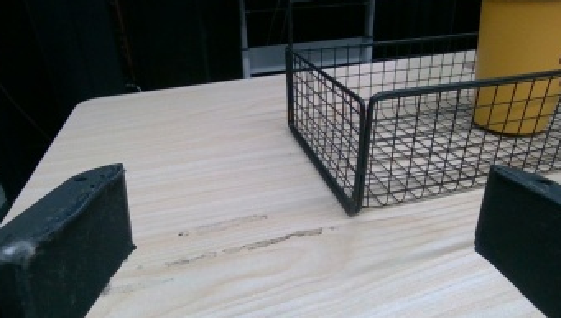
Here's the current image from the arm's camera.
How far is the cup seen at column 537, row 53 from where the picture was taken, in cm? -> Around 27.6 centimeters.
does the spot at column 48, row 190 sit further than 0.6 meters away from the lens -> No
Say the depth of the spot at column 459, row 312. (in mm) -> Around 168 millimeters.
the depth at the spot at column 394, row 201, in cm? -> The spot at column 394, row 201 sits about 24.2 centimeters away.
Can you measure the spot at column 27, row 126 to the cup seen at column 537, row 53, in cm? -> That's roughly 159.7 centimeters.
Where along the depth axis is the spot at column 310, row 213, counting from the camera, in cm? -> It's about 23.6 centimeters away.
